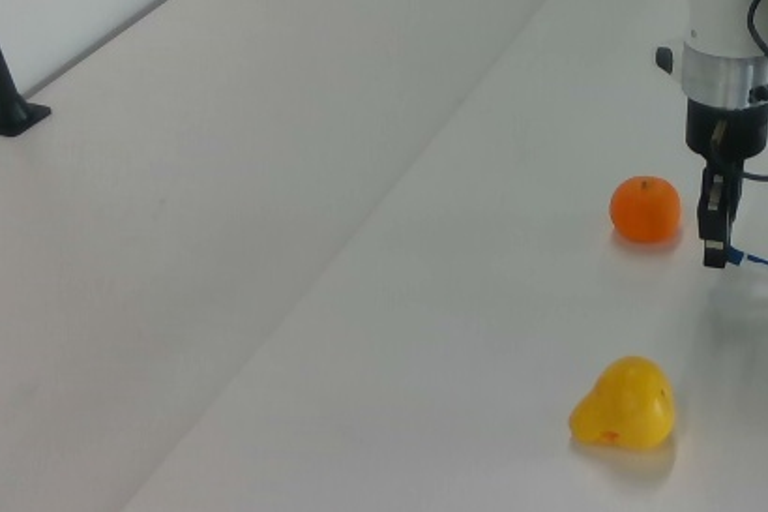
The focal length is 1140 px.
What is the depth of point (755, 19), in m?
0.946
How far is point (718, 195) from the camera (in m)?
1.023
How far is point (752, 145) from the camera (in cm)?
101.4
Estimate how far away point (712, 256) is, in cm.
109.0
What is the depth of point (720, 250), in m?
1.084
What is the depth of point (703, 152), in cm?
102.4
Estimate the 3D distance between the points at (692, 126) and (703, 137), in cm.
1.6
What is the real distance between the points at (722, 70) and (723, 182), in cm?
10.9
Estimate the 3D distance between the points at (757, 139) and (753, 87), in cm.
5.8
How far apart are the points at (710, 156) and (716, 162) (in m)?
0.007
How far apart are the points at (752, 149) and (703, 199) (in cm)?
7.4
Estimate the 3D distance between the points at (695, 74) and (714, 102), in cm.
2.9
